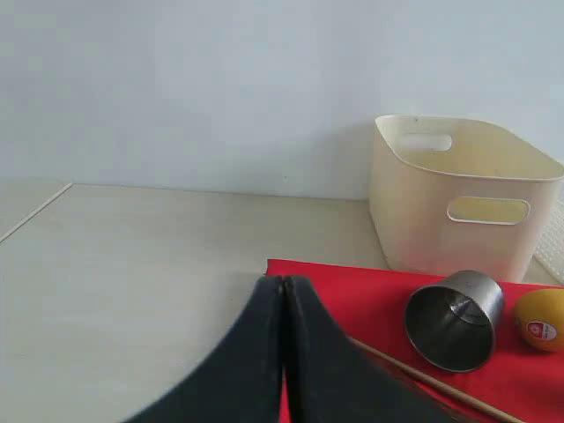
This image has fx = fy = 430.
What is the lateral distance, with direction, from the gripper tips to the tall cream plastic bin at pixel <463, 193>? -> 18 cm right
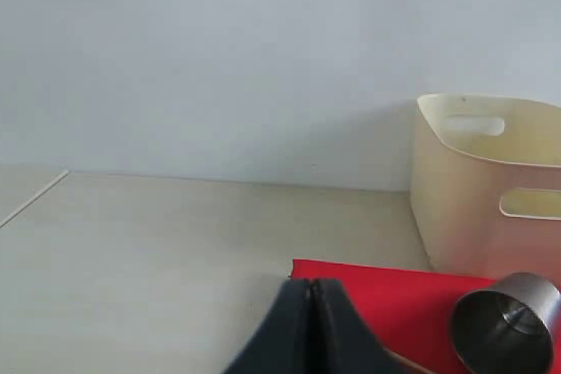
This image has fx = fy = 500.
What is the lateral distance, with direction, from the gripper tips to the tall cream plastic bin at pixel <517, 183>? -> 18 cm right
